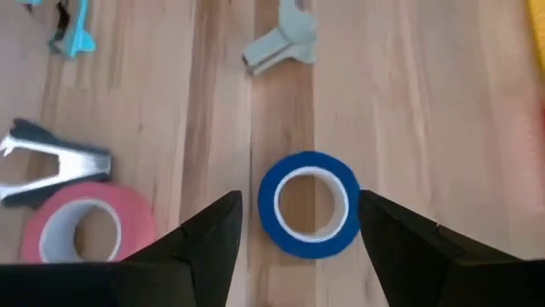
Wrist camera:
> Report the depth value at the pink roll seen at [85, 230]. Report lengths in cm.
Approx. 17.1 centimeters.
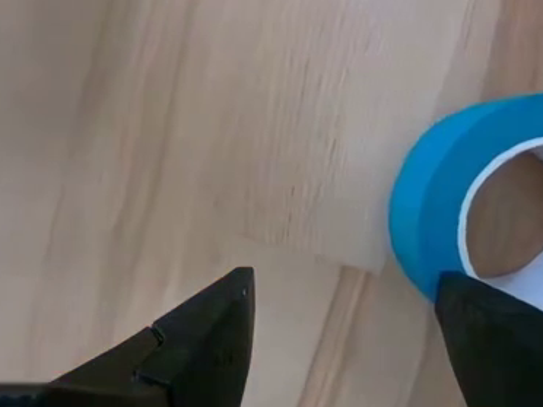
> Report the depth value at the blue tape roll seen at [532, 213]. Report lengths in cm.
Approx. 12.9 centimeters.
